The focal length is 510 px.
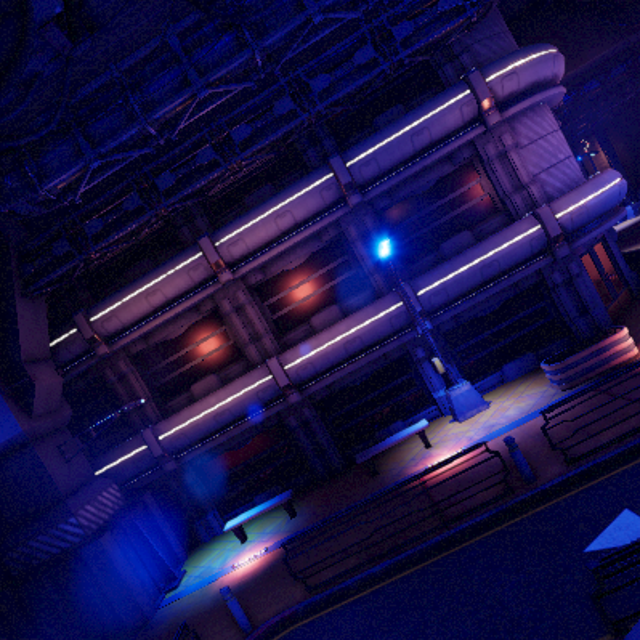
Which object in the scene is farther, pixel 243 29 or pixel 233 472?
pixel 233 472

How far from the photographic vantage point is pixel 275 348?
702 inches

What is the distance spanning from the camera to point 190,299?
57.5 feet

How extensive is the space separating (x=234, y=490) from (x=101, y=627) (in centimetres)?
638

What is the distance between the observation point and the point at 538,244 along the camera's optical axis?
1716 cm

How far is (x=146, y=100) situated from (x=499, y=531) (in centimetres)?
1080

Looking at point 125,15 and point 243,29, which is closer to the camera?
point 243,29

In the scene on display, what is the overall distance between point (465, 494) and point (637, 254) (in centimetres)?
1752

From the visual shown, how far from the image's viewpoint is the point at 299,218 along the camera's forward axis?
56.9ft

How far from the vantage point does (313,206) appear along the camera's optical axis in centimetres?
1726

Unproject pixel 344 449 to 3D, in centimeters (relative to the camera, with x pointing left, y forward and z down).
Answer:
(-82, 1835, 482)

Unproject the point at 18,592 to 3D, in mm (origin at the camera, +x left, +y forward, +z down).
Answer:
(8750, 13465, 7917)

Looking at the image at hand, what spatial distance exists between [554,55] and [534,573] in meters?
16.4

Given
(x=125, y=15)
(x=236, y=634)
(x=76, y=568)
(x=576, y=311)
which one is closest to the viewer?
(x=236, y=634)

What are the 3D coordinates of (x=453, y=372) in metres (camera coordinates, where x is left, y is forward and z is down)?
(-4.51, 17.95, 1.94)

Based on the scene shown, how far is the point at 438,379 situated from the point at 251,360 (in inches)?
258

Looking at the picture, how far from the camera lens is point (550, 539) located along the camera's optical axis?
8.79 m

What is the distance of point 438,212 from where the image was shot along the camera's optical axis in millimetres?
18389

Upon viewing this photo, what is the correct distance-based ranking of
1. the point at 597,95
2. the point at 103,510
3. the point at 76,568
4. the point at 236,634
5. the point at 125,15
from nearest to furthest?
the point at 236,634 → the point at 125,15 → the point at 76,568 → the point at 103,510 → the point at 597,95

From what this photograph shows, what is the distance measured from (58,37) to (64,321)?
37.8ft

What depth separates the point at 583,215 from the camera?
17.2 meters

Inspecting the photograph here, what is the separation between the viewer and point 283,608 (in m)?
10.5

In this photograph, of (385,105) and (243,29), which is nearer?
(243,29)
